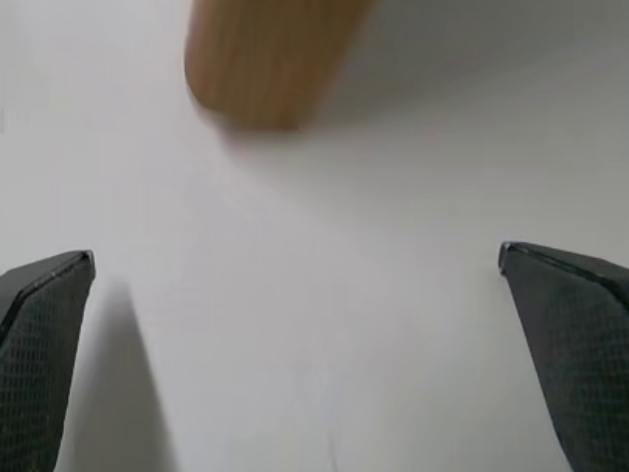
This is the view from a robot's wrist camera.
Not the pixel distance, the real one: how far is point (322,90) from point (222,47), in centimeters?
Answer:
About 2.3 cm.
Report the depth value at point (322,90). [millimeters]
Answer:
About 127 mm.
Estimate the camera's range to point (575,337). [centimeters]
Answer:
About 8.7 cm.
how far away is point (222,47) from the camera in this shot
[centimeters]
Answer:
About 11.6 cm.
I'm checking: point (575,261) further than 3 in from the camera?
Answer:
Yes.
